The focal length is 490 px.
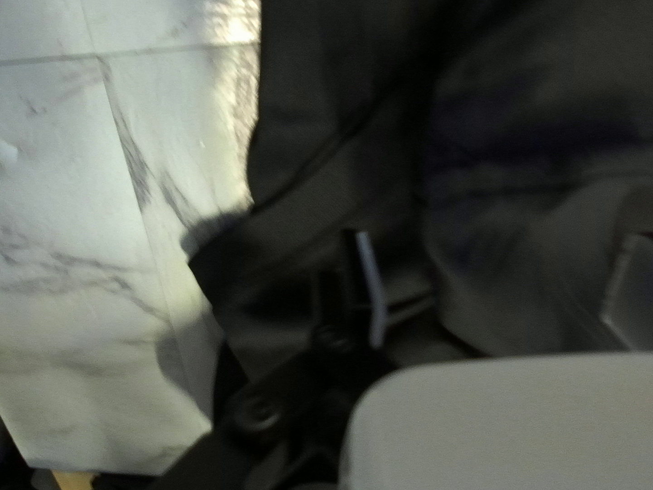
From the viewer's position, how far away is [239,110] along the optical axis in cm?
22.1

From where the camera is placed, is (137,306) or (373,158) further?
(137,306)

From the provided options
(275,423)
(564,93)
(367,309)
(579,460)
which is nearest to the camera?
(579,460)

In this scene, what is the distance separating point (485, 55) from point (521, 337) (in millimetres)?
117

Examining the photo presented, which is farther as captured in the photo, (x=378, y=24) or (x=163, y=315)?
(x=163, y=315)

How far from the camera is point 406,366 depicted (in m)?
0.249

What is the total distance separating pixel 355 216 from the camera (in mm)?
223

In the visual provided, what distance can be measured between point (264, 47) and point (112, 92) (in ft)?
0.251

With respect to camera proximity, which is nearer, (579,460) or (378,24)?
(579,460)

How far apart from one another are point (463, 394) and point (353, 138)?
0.150m

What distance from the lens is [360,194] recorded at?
0.715ft

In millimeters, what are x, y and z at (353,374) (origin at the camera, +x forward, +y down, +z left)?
(95, 25, -5)

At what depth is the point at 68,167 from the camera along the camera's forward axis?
0.240 m

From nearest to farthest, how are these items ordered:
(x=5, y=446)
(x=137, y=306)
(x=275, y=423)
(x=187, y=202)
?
(x=275, y=423)
(x=187, y=202)
(x=137, y=306)
(x=5, y=446)

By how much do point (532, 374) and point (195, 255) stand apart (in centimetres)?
19.9

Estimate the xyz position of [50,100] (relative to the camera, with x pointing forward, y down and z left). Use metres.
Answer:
(0.222, -0.068, 0.130)

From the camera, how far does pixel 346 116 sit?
0.205 metres

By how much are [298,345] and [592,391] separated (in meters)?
0.164

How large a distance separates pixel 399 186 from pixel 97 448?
309 mm

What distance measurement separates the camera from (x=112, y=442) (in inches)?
13.88

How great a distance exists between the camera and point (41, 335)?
0.992ft

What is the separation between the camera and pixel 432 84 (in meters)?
0.199

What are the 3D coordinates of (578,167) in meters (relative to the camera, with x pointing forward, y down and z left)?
(0.186, -0.028, -0.090)
